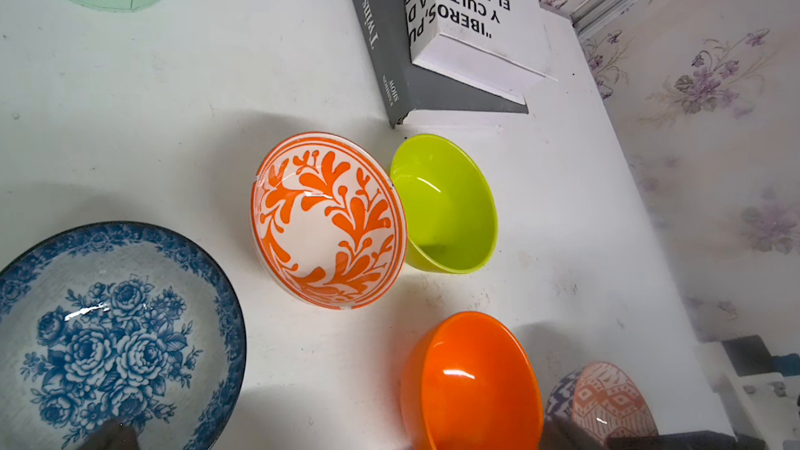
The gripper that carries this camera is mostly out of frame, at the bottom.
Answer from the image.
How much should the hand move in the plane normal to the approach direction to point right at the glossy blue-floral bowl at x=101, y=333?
left by 13.2 cm, down by 7.7 cm
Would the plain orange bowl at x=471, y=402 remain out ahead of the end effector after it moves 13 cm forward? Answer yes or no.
yes
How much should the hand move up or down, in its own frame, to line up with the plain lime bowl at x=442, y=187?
down by 7.5 cm
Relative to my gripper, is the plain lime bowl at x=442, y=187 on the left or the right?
right
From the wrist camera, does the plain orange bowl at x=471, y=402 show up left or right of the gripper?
right
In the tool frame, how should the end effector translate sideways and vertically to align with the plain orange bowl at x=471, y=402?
right by 10.0 cm, down by 19.0 cm
